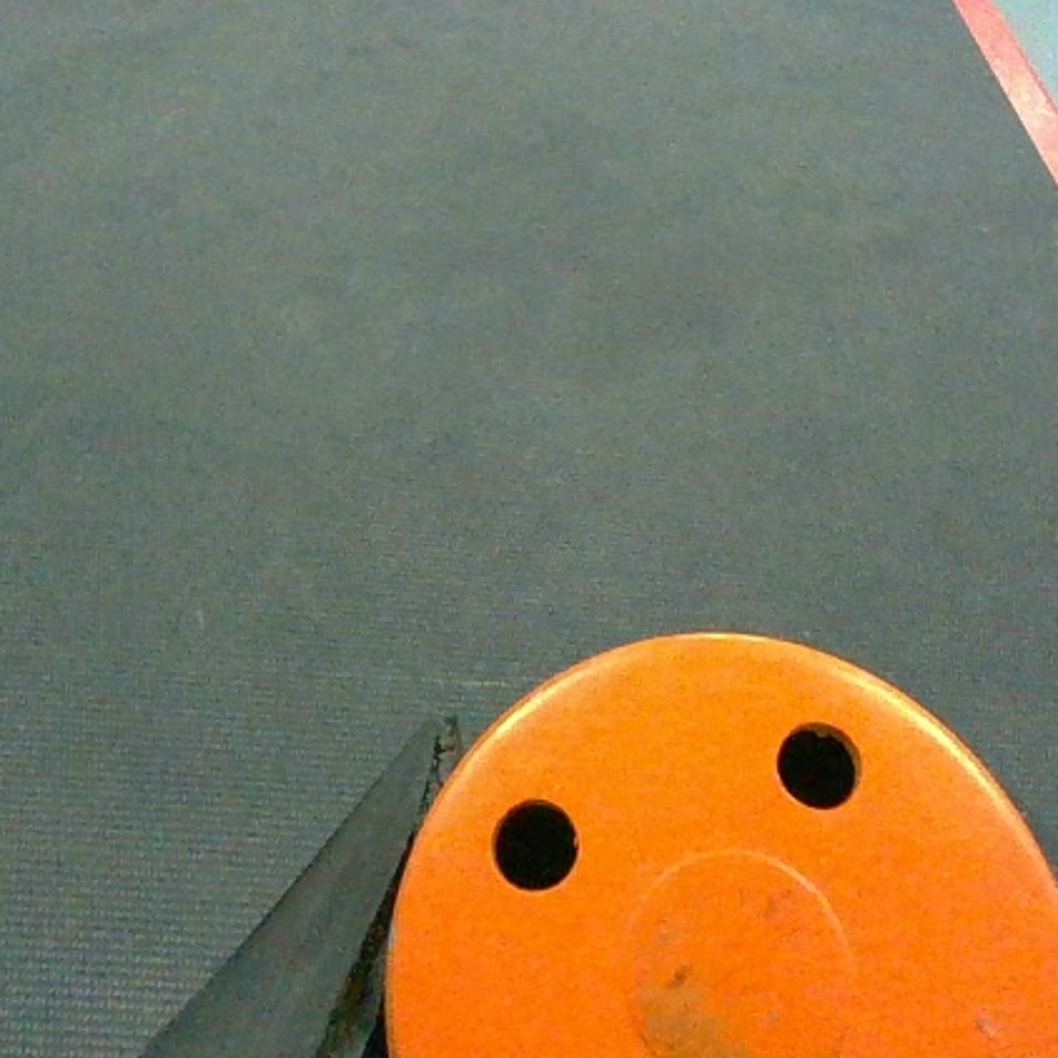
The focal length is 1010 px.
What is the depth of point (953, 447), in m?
0.37
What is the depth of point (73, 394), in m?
0.35
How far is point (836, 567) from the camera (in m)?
0.32
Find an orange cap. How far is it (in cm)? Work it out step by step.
Pixel: (715, 846)
Edges: (414, 846), (1036, 846)
Span in the image = 1036 - 414 = 622 px
Real span ≈ 4.3 cm
Distance from the camera = focal length · real span / span in the image = 1010 · 4.3 / 622 = 7.0 cm
